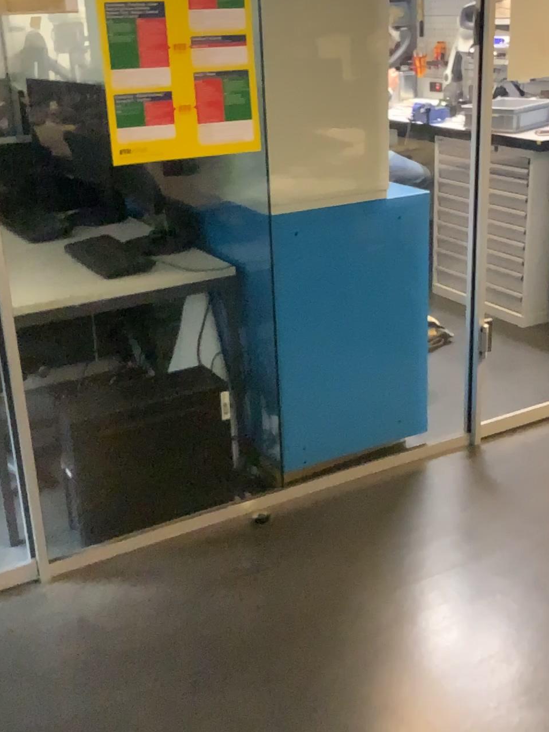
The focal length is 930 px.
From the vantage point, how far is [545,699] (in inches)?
82.4

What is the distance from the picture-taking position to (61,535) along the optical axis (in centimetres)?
282

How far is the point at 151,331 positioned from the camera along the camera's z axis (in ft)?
13.4

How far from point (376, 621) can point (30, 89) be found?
5.19 ft

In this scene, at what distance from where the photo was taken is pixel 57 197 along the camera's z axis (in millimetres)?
3493

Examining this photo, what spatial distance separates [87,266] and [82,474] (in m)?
0.69

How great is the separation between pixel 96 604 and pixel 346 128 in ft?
4.97

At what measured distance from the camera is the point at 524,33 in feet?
9.55

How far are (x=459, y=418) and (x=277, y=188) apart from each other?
4.01 ft

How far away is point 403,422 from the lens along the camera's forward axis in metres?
3.18

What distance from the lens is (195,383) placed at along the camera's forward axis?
281cm

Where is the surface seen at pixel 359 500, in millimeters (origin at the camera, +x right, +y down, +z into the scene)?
(271, 426, 2961)

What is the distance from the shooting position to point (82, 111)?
2329 millimetres

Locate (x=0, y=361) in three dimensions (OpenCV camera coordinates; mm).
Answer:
(-727, -12, 2498)

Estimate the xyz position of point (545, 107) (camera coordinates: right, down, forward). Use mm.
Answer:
(1241, -1185, 4138)

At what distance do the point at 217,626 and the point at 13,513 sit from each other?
2.67 feet

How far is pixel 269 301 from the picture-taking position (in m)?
2.85

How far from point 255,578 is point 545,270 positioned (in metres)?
2.41
